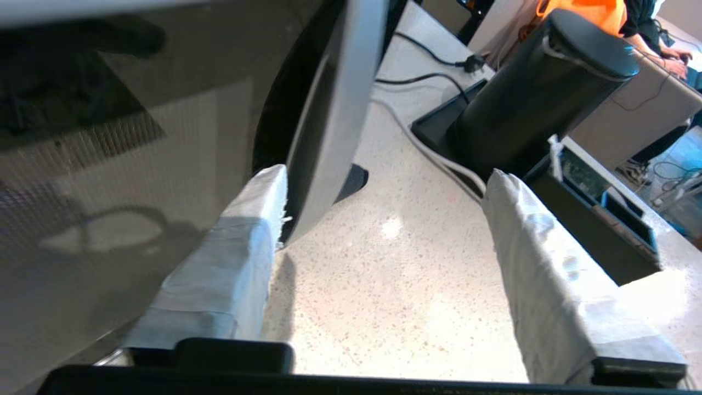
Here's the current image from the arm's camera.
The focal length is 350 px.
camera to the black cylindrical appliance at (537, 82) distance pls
38.8 centimetres.
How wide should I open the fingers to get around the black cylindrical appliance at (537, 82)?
10.7 centimetres.
